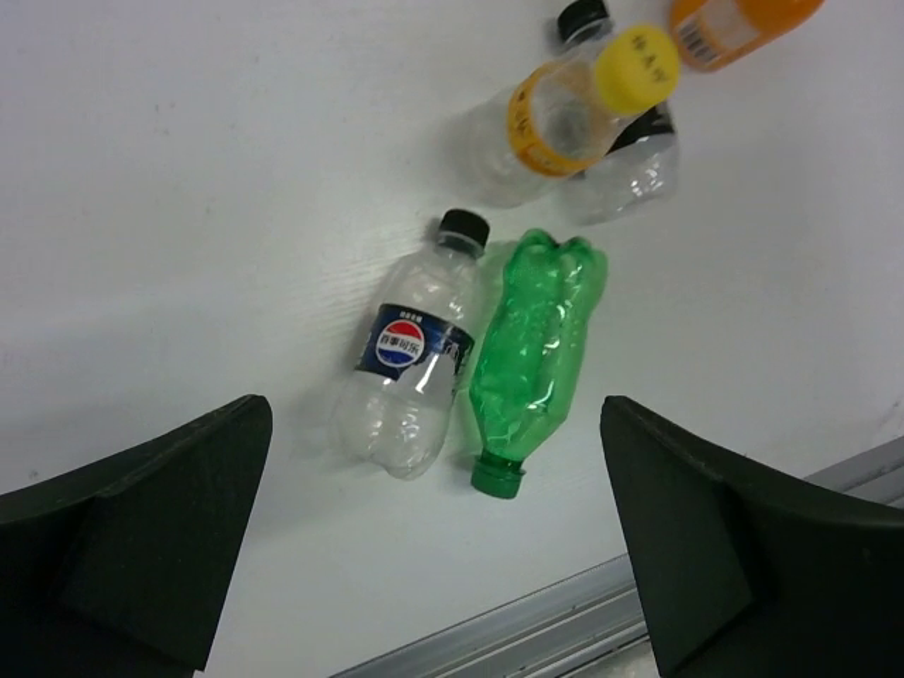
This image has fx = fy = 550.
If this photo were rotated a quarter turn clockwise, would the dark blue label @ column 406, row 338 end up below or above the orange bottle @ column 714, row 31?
above
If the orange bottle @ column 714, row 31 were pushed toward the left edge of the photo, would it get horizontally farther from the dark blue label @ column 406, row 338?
no
